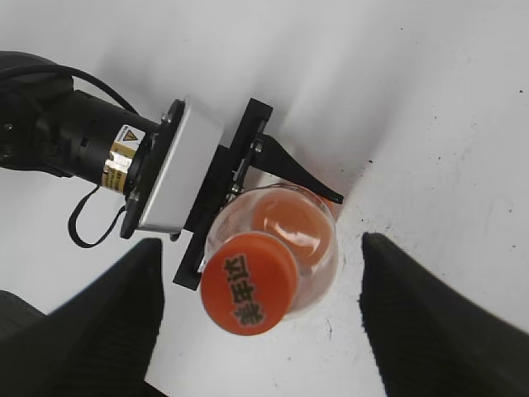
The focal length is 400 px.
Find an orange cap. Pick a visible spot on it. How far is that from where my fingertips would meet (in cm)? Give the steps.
Where the fingertips would meet: at (262, 268), depth ≈ 12.1 cm
Orange cap: at (249, 287), depth ≈ 12.7 cm
Ahead = object depth - fingertip depth = 12.7 - 12.1 = 0.6 cm
Right of the fingertips ≈ -0.4 cm
Down from the fingertips ≈ 0.7 cm
Distance = √(ahead² + right² + down²) = √(0.6² + (-0.4)² + 0.7²) = 1.0 cm
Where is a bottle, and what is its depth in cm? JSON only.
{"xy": [270, 250], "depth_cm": 13.1}
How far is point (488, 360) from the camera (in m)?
0.063
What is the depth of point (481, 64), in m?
0.331
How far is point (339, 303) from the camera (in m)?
0.358
